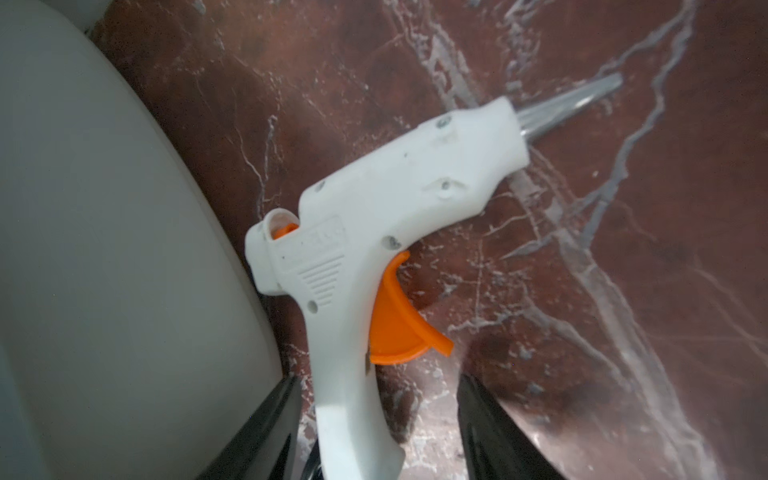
[INFO] the white hot melt glue gun distance from fingertips: 5 cm.
[INFO] finger alignment to the orange trigger at (403, 335): 1 cm right, 2 cm up.
